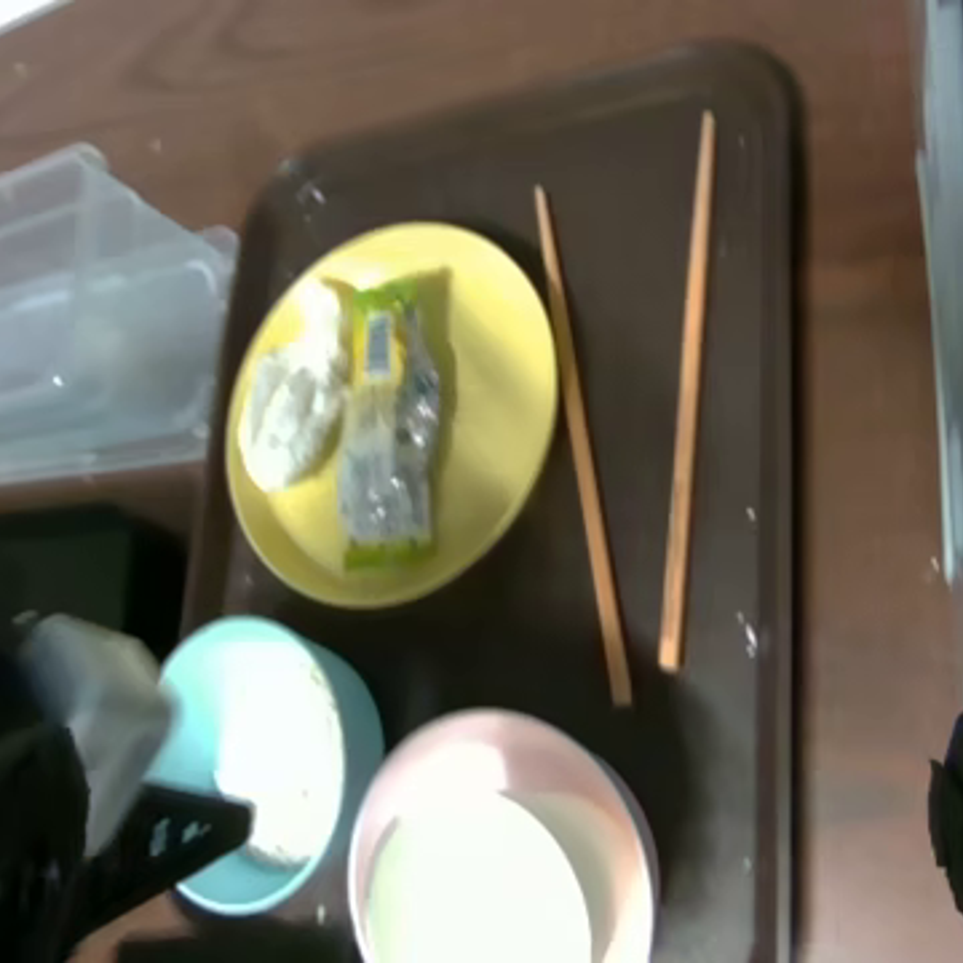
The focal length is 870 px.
Operator: How far ahead of the fingertips, along the approach axis, is the white-pink bowl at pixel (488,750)? In inches, please.
Robot: 7 inches
Operator: What is the separation between the fingertips and the yellow plate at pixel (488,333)? In inches, please.
Robot: 13 inches
